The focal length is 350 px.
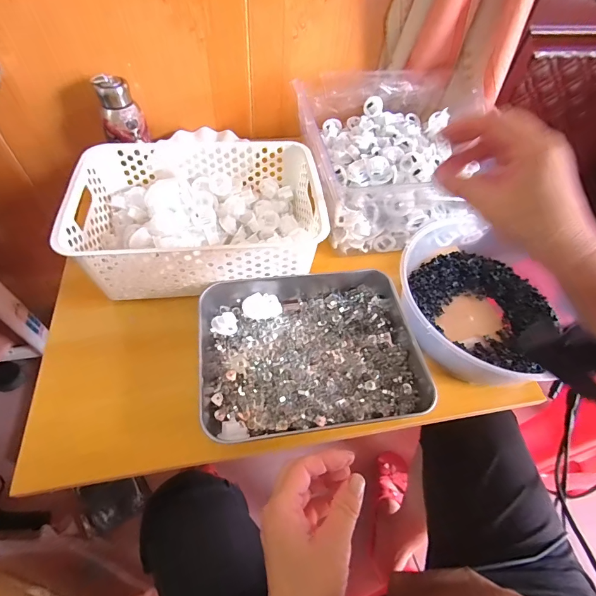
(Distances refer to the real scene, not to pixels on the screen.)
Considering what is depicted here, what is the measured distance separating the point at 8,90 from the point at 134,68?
0.200m

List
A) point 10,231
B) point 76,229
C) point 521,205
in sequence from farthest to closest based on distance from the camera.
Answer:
point 10,231 → point 76,229 → point 521,205

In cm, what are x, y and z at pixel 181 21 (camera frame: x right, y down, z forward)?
(-18.4, -43.6, 56.0)

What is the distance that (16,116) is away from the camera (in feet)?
1.989

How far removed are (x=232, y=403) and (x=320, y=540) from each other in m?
0.187

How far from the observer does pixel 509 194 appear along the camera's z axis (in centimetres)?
25.1

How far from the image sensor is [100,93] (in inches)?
22.38

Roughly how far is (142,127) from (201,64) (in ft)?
0.489

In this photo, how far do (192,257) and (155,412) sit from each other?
0.652ft

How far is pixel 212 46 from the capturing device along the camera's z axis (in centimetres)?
58.9

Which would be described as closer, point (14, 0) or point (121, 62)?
point (14, 0)

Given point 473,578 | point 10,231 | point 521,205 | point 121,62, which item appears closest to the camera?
point 521,205

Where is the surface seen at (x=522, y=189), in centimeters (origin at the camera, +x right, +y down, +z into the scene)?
(15.4, -7.4, 24.5)

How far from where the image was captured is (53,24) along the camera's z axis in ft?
1.752

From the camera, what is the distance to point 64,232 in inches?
15.77

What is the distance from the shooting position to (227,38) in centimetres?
58.6

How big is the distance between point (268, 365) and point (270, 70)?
1.744 feet

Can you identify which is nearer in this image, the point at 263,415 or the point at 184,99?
the point at 263,415

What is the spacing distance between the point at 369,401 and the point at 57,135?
716mm

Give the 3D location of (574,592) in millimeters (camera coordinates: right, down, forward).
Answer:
(303, 323, 389)

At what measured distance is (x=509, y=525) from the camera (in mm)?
433

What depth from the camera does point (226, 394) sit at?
40.0 centimetres

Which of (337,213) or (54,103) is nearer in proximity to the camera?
(337,213)
